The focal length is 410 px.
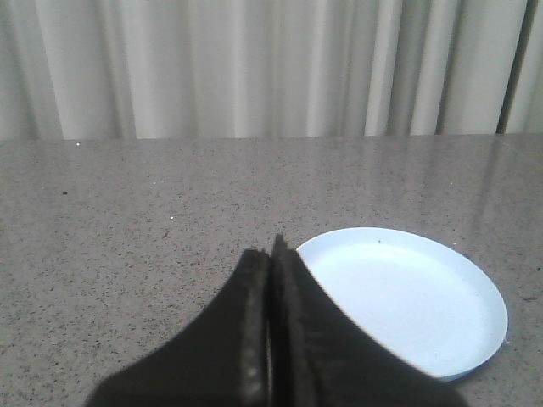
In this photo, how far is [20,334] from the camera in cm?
33.7

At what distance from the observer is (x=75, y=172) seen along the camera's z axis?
61.7 cm

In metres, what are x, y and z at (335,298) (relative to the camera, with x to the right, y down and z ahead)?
(0.057, 0.102, 0.375)

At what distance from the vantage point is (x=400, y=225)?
0.487m

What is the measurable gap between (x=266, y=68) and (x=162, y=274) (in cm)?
43.6

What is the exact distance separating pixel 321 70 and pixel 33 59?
479 mm

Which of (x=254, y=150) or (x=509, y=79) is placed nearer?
(x=254, y=150)

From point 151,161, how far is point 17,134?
28.3cm

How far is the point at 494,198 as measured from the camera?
0.544m

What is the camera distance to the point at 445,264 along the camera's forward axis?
1.322 feet

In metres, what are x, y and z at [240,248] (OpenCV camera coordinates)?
(-0.034, 0.069, 0.444)

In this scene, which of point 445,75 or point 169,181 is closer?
point 169,181

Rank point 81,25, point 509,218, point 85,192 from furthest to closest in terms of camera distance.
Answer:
point 81,25 > point 85,192 > point 509,218

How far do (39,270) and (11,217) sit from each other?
133 millimetres

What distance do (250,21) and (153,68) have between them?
0.179 metres

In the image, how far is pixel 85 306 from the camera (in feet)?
1.199

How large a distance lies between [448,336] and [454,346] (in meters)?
0.010

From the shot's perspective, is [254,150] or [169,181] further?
[254,150]

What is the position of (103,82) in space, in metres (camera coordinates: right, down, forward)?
(-0.290, -0.176, 0.722)

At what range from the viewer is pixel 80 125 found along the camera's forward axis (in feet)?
2.416

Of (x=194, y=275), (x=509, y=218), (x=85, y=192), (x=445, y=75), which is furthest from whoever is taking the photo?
(x=445, y=75)

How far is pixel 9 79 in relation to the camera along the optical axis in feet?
2.314

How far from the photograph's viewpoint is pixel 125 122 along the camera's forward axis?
2.491 feet
